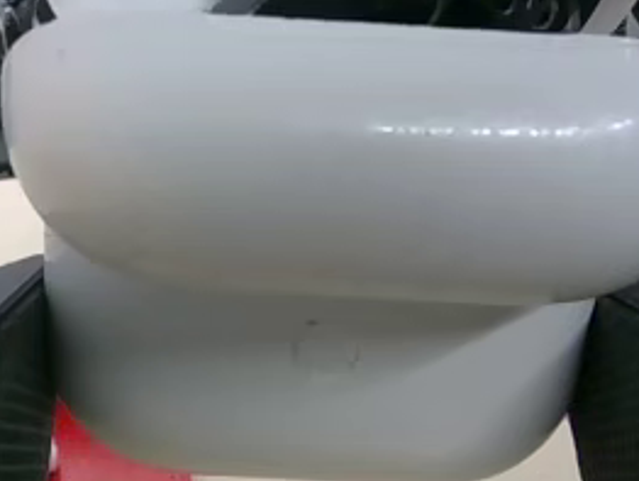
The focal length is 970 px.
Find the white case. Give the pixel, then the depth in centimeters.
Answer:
(354,240), 7.0 centimeters

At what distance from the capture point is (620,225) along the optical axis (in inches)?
2.78

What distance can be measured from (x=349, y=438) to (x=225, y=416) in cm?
1.1

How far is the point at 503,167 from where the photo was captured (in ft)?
0.23

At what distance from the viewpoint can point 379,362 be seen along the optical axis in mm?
84

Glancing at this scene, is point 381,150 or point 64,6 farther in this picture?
point 64,6

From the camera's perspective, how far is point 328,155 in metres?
0.07

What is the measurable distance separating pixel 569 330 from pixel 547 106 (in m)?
0.03

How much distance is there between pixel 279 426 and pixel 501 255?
0.03 metres

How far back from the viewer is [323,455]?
0.289ft

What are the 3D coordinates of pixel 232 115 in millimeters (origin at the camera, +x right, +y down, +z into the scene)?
(-6, -9, 68)

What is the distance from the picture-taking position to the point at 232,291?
0.08m

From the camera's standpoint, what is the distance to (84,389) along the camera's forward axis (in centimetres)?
8.8

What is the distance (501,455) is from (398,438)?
1.0 centimetres

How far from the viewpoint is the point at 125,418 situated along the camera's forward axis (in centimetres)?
8.7

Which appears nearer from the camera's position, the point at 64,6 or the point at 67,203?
the point at 67,203

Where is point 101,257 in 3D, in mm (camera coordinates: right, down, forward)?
(-17, 1, 73)
